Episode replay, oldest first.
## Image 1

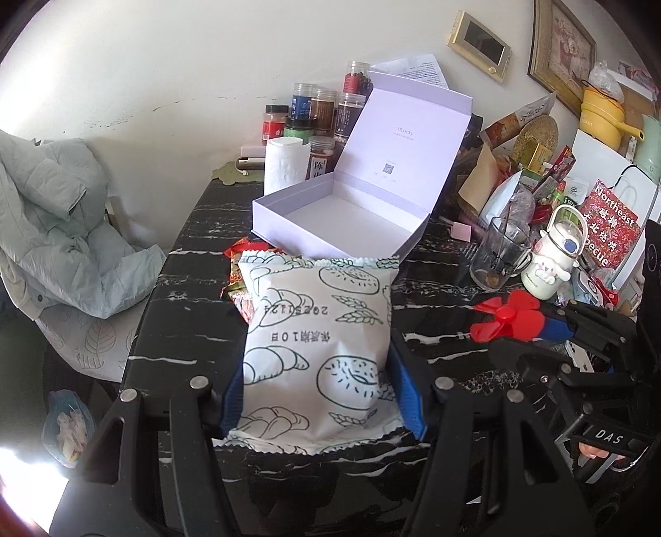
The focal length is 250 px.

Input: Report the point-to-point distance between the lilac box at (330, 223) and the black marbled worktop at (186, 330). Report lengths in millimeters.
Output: The segment joining the lilac box at (330, 223) and the black marbled worktop at (186, 330) has a length of 305 millimetres.
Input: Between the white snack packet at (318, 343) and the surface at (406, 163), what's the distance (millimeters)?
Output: The distance of the white snack packet at (318, 343) from the surface at (406, 163) is about 454 millimetres.
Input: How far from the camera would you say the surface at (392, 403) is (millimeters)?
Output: From where the picture was taken, the surface at (392, 403) is about 92 millimetres away.
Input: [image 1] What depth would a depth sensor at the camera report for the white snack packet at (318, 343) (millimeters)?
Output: Measured from the camera, the white snack packet at (318, 343) is 86 millimetres away.
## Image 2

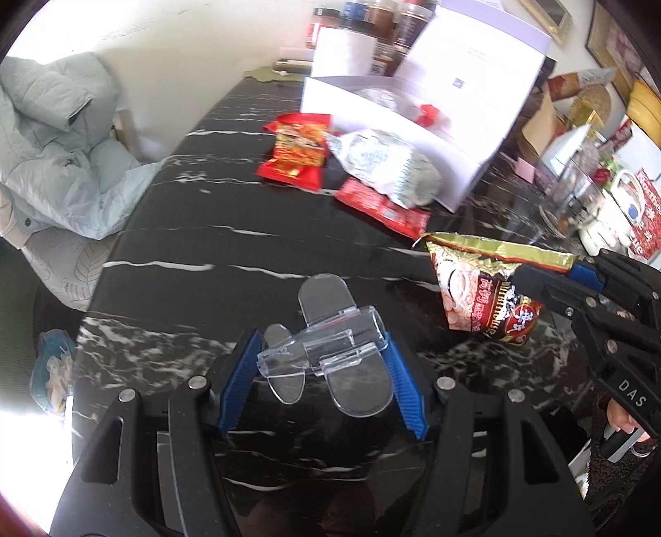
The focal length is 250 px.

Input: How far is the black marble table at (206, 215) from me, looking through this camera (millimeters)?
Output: The estimated depth of the black marble table at (206, 215) from the camera is 174 millimetres.
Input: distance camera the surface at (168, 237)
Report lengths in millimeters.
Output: The surface at (168, 237) lies at roughly 157 millimetres from the camera.
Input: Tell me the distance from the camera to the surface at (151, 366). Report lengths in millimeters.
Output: The camera is separated from the surface at (151, 366) by 107 millimetres.
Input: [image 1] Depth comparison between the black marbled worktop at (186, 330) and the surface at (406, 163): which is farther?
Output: As for the black marbled worktop at (186, 330) and the surface at (406, 163), the farther away is the surface at (406, 163).
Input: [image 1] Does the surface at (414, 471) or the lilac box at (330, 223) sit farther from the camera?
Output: Between the surface at (414, 471) and the lilac box at (330, 223), the one lying at greater depth is the lilac box at (330, 223).
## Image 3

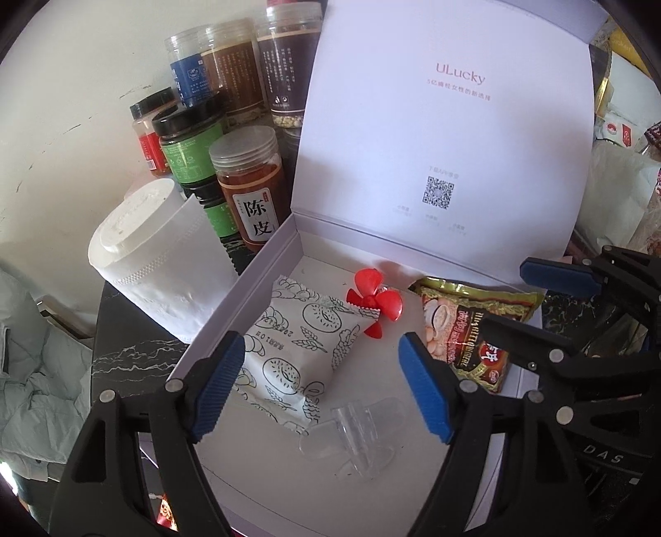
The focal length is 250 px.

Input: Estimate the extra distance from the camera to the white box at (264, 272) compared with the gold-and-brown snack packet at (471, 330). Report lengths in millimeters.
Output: Relative to the gold-and-brown snack packet at (471, 330), the white box at (264, 272) is further back by 50 millimetres.
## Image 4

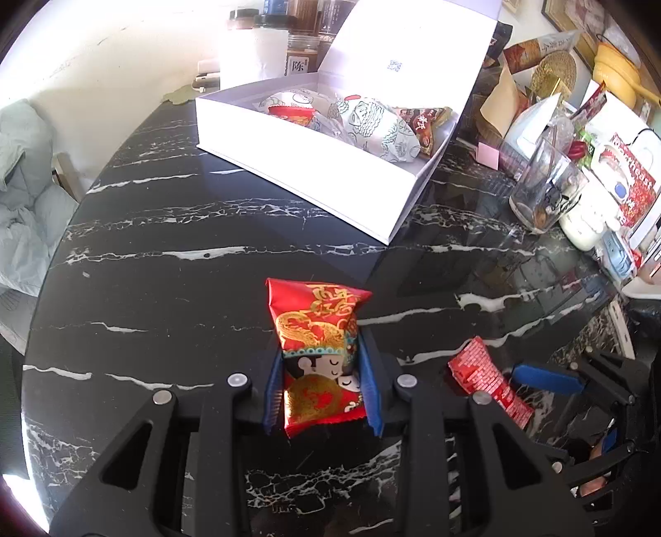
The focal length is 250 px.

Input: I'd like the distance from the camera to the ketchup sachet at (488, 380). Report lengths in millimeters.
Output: The estimated depth of the ketchup sachet at (488, 380) from the camera is 112 millimetres.
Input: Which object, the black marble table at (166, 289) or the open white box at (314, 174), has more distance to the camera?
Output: As for the black marble table at (166, 289) and the open white box at (314, 174), the farther away is the open white box.
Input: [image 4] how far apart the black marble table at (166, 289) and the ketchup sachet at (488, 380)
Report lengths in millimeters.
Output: Straight-line distance, the black marble table at (166, 289) to the ketchup sachet at (488, 380): 200 millimetres.
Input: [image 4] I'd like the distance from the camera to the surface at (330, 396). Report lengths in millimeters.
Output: The surface at (330, 396) sits 96 millimetres from the camera.
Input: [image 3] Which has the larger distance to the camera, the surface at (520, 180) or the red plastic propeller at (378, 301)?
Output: For the surface at (520, 180) versus the red plastic propeller at (378, 301), the deeper object is the red plastic propeller at (378, 301).
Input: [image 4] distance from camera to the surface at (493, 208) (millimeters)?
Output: The scene depth at the surface at (493, 208) is 254 millimetres.
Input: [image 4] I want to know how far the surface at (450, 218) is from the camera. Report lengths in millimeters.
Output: The depth of the surface at (450, 218) is 220 millimetres.
